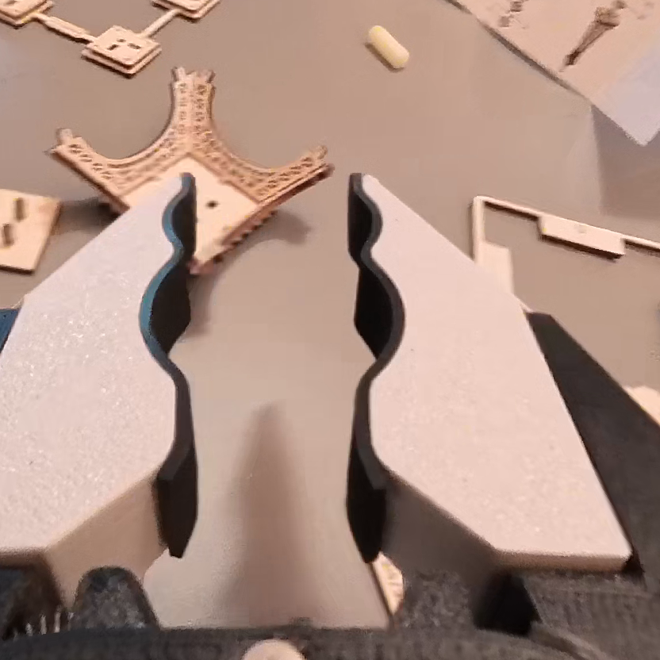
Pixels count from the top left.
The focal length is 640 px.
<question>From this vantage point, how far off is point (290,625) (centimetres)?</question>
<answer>roughly 16.7 centimetres</answer>
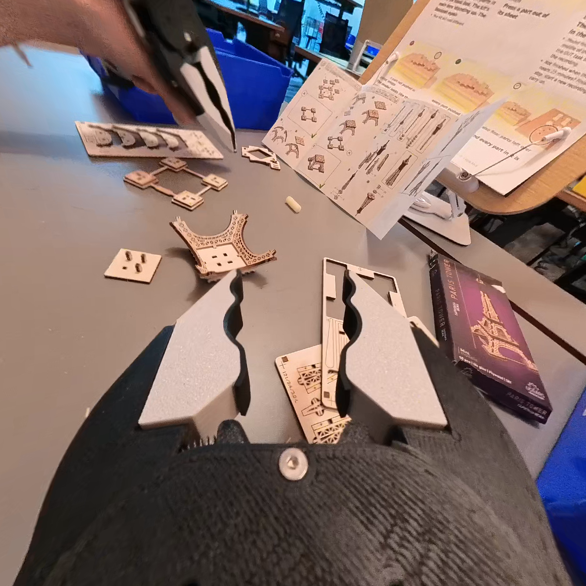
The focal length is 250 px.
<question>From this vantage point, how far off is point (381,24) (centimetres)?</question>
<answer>roughly 145.3 centimetres</answer>
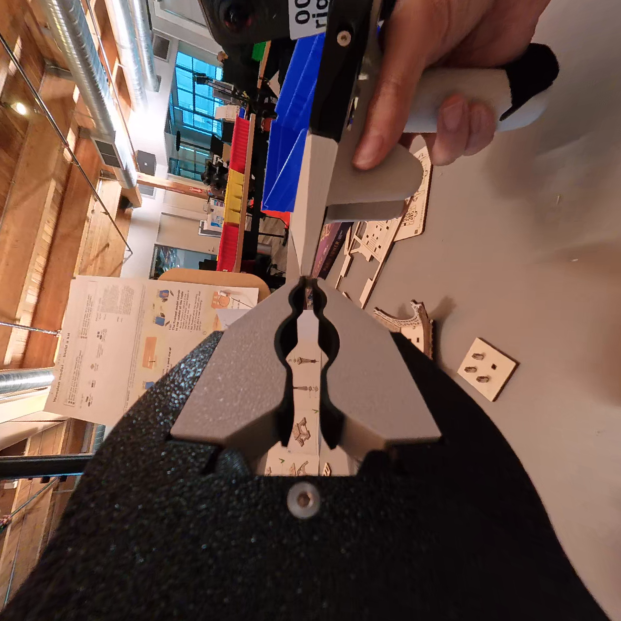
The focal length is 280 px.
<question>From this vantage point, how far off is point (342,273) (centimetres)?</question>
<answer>roughly 41.9 centimetres</answer>
